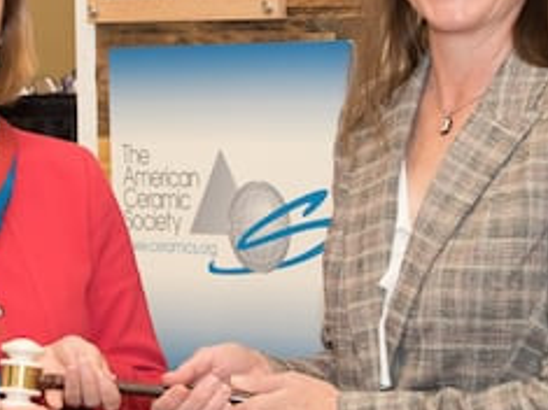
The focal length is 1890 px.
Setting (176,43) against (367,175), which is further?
(176,43)

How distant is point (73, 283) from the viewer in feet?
7.11

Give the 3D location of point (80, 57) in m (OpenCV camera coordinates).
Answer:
(-0.33, -0.26, 3.25)

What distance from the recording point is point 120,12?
3.19m

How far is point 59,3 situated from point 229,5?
3.86 m

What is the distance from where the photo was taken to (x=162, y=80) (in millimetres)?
3168

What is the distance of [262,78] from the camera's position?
10.1 ft

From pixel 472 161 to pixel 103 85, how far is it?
1.48 m

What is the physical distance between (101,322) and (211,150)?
0.94 meters

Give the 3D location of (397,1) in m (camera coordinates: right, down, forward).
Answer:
(0.14, -0.23, 2.09)

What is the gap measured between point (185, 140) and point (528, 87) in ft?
4.39

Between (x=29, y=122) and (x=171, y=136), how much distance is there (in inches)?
20.3

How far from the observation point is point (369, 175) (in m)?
1.99

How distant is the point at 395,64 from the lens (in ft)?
6.84

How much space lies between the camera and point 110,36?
3.23 metres

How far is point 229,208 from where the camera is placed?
10.2 ft

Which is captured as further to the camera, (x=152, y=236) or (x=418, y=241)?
(x=152, y=236)

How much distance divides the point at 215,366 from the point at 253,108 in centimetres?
115

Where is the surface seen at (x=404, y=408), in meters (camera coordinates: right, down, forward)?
(0.12, 0.19, 1.81)

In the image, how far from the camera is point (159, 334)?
3201mm

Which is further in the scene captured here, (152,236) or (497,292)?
(152,236)
